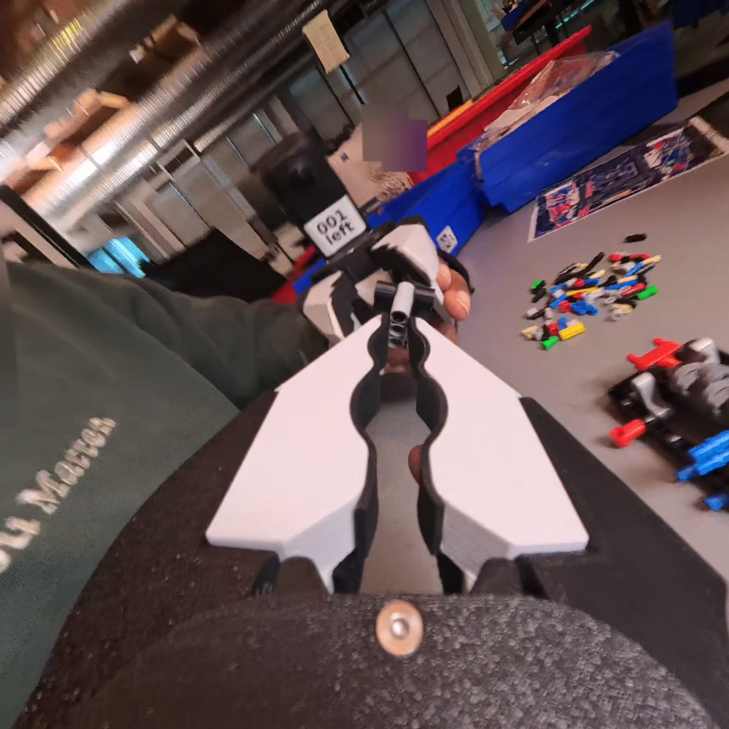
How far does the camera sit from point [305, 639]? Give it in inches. About 2.0 in
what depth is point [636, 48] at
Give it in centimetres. About 45.9 cm
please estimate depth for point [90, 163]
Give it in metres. About 4.859 m
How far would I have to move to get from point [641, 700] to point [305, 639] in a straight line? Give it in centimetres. About 3.9 cm
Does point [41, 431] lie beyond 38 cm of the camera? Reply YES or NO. NO
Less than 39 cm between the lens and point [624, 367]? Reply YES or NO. YES
